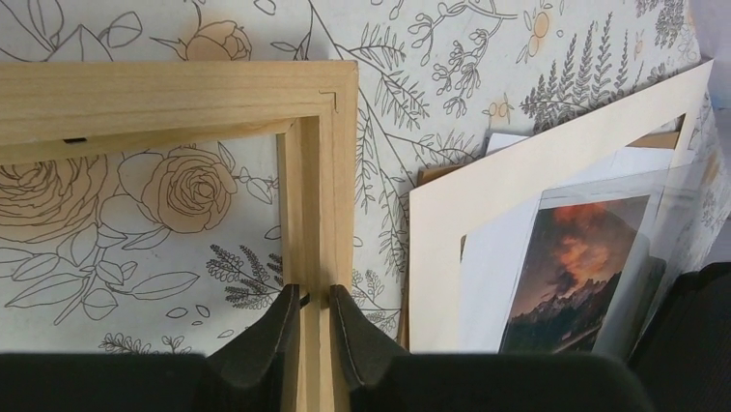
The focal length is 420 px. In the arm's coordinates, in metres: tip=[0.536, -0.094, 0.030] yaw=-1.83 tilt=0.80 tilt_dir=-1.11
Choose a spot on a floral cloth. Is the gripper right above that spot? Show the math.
Floral cloth: pixel (38, 270)
Going straight down, the gripper lands at: (317, 288)
Error right in the image ≈ -0.078 m
Error up in the image ≈ 0.026 m
Image right, in the arm's axes = (cos(yaw), sin(yaw)) = (cos(-1.83), sin(-1.83)) = (-0.256, -0.967)
Image up, in the arm's axes = (-sin(yaw), cos(yaw)) = (0.967, -0.256)
Move = error right × image right + error up × image up = -0.078 × (-0.256, -0.967) + 0.026 × (0.967, -0.256) = (0.045, 0.069) m
Target = tip + move = (0.536, -0.094) + (0.045, 0.069) = (0.581, -0.025) m
Length of the move = √(0.045² + 0.069²) = 0.082 m
Lined up (within 0.02 m)? 0.082 ≥ 0.02, so no
